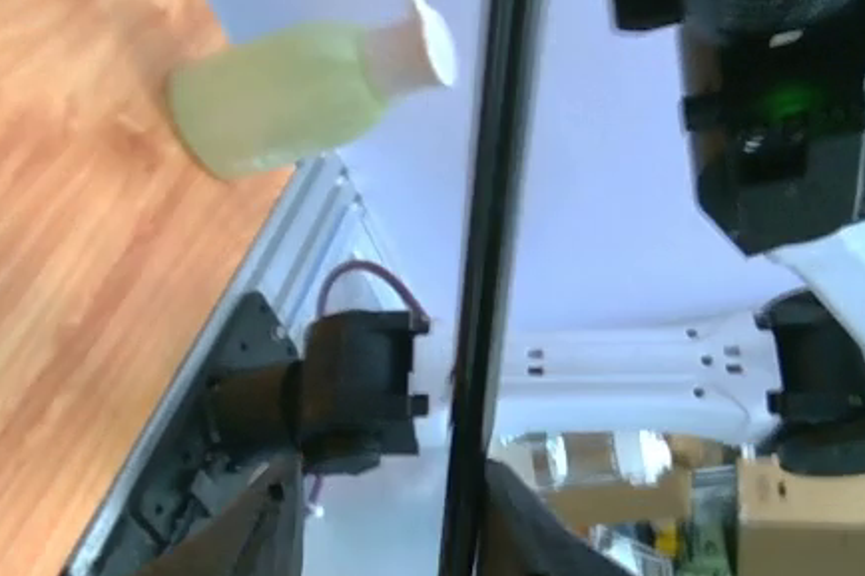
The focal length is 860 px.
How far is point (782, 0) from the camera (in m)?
0.207
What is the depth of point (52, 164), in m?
0.470
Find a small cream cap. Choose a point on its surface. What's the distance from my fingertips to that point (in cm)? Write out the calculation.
Where the fingertips would meet: pixel (388, 472), depth ≈ 14.9 cm
Small cream cap: pixel (407, 48), depth ≈ 51.1 cm
Ahead = object depth - fingertip depth = 51.1 - 14.9 = 36.2 cm
Right of the fingertips ≈ 0.8 cm
Down from the fingertips ≈ -20.9 cm
Distance = √(ahead² + right² + down²) = √(36.2² + 0.8² + (-20.9)²) = 41.8 cm
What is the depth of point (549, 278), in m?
0.831
